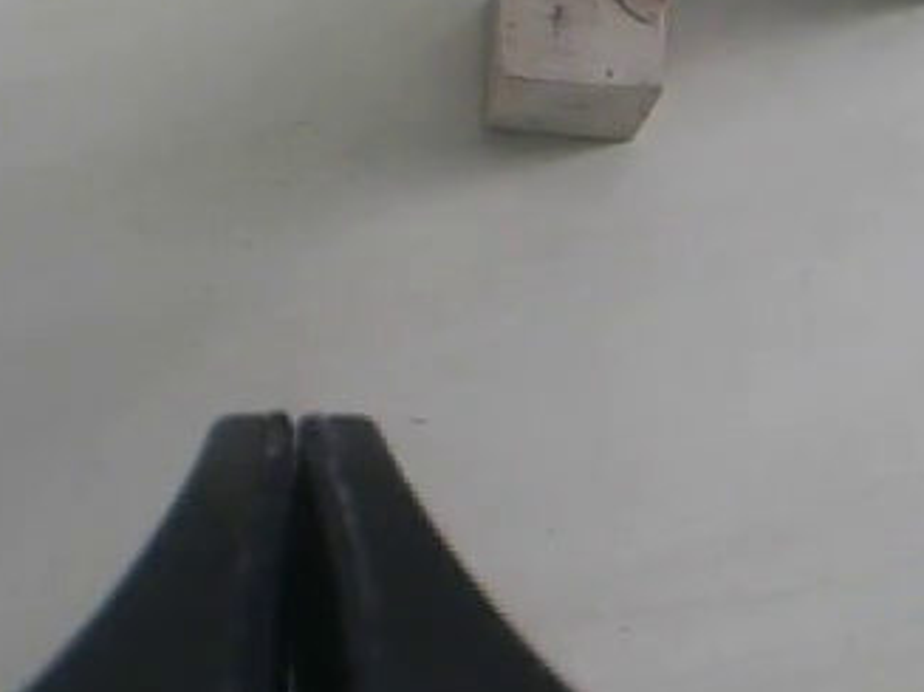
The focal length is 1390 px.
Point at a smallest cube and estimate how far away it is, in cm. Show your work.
Pixel: (575, 63)
Edges: (489, 32), (664, 40)
Size in pixels = sqrt((664 - 489)**2 + (40 - 32)**2) = 175 px
Physical size ~ 4.2 cm
Distance from the camera = focal length * physical size / size in pixels = 1390 * 4.2 / 175 = 33.4 cm
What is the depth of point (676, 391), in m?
0.345
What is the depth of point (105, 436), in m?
0.349
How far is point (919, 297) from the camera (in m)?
0.350
